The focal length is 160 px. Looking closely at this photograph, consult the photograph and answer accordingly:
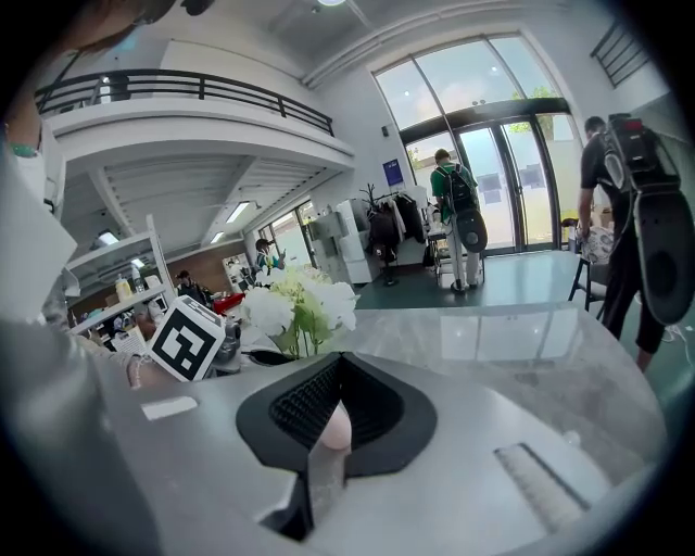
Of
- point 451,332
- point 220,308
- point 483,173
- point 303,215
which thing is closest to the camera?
point 451,332

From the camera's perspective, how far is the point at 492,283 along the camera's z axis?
1727 mm

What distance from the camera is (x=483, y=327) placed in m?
0.36

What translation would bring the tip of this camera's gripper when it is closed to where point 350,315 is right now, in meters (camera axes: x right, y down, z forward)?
(0.012, -0.006, 0.078)

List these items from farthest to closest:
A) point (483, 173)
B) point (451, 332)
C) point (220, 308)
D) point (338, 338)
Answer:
point (220, 308) > point (483, 173) > point (338, 338) > point (451, 332)

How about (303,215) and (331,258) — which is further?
(303,215)

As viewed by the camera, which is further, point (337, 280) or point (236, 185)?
point (337, 280)

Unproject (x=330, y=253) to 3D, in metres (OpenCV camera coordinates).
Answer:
(-0.322, -0.441, 3.525)

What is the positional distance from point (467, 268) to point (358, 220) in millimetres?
2068

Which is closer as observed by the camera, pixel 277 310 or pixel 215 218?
pixel 277 310

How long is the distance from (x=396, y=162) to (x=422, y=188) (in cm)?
72.3

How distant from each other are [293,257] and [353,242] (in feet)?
8.41

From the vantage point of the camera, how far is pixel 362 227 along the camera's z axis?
10.408 ft

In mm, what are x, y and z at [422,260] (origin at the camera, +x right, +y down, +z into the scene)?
(1362, -245, 2742)

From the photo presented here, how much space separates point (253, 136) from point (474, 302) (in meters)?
3.17

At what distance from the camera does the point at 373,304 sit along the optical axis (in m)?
2.29

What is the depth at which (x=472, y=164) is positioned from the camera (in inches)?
84.27

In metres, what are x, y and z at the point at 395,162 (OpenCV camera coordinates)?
(0.914, -2.035, 2.604)

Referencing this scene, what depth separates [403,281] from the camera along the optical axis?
2.67 m

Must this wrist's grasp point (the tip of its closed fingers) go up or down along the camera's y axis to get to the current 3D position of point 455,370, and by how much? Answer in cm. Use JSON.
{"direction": "down", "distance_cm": 15.6}

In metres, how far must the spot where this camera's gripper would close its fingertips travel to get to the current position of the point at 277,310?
0.08

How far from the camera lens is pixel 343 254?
3272 mm

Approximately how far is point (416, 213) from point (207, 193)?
3.72m

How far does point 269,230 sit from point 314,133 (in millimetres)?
3389

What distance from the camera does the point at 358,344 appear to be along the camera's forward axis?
0.49 m

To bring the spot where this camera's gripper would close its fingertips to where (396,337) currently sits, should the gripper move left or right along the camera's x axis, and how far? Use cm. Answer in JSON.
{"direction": "right", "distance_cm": 16.0}

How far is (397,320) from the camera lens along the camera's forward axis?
53.3 cm
